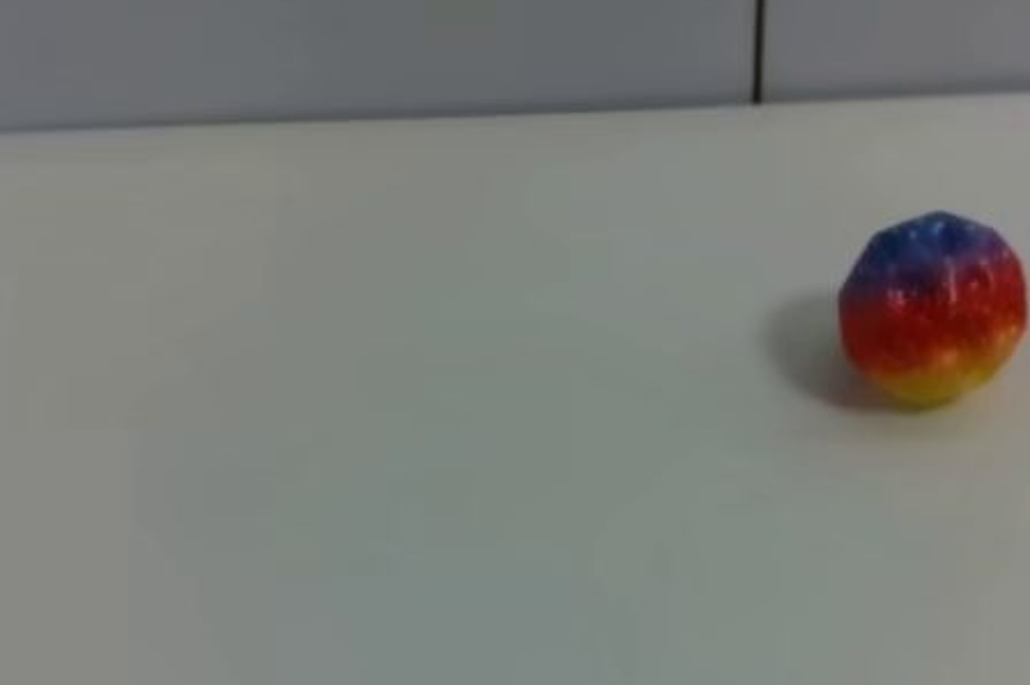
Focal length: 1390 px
the ball - width: 6.9cm
